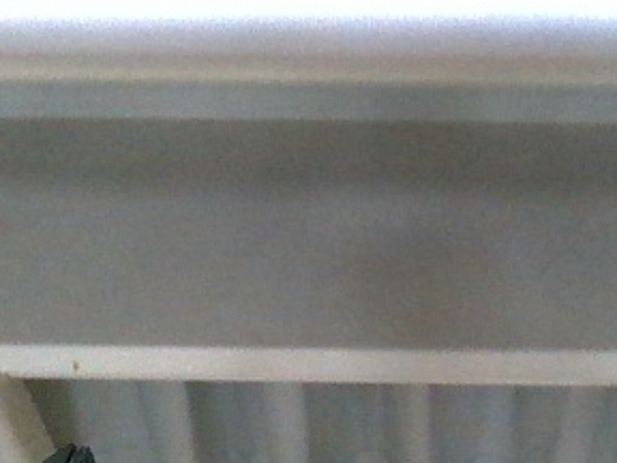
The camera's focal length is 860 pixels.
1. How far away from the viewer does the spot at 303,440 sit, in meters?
0.775 meters
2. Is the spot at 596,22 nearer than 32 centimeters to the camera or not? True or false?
True
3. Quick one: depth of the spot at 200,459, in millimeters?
806 millimeters
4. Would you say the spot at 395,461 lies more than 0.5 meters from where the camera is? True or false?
True
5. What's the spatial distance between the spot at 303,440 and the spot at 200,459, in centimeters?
10.5 centimeters
